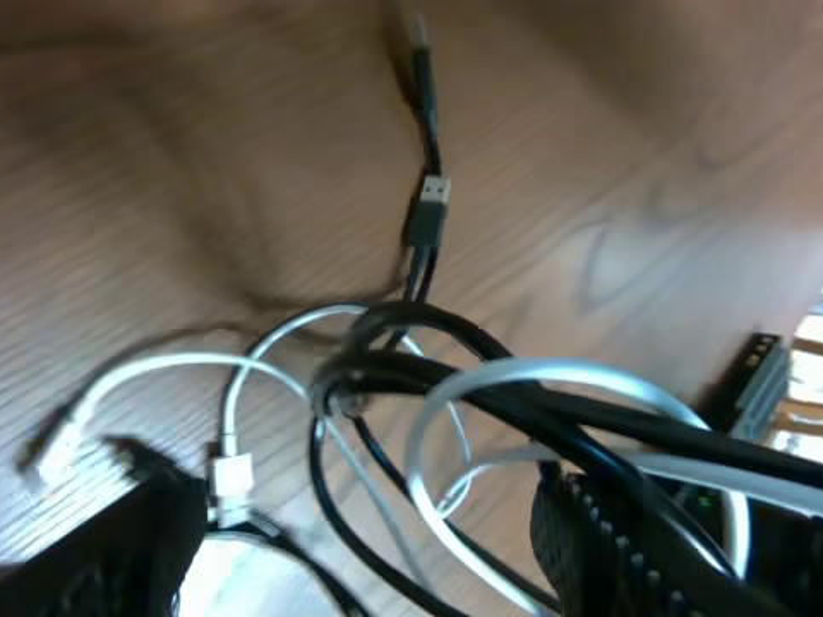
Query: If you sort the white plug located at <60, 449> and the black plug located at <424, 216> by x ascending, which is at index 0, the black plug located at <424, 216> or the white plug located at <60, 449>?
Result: The white plug
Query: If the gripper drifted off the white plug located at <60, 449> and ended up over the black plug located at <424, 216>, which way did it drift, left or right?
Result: Right
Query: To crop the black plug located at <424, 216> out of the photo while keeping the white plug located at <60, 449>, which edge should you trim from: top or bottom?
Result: Top
